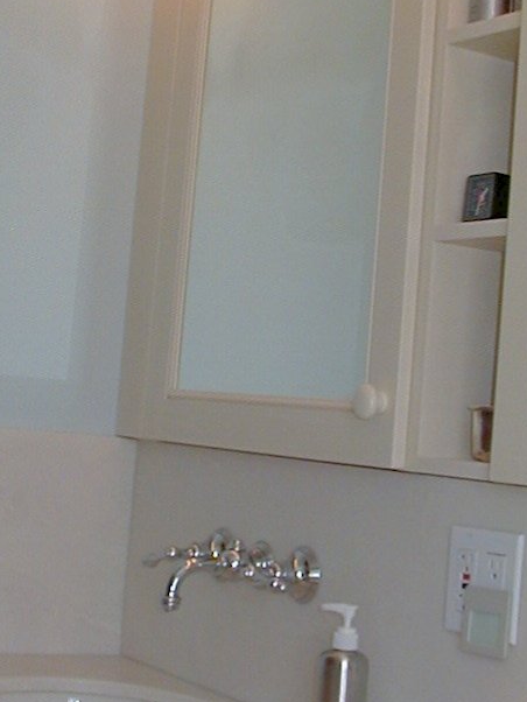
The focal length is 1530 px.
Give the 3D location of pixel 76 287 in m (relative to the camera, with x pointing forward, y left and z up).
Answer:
(2.75, 0.33, 0.11)

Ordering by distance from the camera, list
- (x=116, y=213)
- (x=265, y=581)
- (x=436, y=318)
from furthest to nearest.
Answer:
1. (x=116, y=213)
2. (x=265, y=581)
3. (x=436, y=318)

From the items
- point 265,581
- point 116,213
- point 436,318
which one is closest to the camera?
point 436,318

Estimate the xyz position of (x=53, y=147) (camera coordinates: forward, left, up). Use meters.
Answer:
(2.72, 0.38, 0.36)

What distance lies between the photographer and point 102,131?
2.77 metres

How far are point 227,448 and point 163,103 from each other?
687 mm

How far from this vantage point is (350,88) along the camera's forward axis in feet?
7.19

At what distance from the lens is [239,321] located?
7.92 ft

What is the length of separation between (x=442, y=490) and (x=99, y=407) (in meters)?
0.89

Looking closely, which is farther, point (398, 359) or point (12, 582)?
point (12, 582)

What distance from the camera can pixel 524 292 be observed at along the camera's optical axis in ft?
5.85

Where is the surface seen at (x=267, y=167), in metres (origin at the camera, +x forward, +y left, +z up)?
(2.39, -0.01, 0.29)

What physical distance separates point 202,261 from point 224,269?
8 cm

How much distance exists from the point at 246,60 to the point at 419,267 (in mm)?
618

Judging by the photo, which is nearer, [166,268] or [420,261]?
[420,261]

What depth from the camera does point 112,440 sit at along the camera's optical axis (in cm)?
277

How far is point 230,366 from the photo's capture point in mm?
2424

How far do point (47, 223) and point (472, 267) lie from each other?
0.96m

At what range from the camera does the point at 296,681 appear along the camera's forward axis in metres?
2.31

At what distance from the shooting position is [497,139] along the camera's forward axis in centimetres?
203

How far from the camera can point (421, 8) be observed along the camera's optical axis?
2027mm

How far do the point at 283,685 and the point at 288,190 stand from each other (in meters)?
0.74

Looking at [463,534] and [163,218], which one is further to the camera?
[163,218]
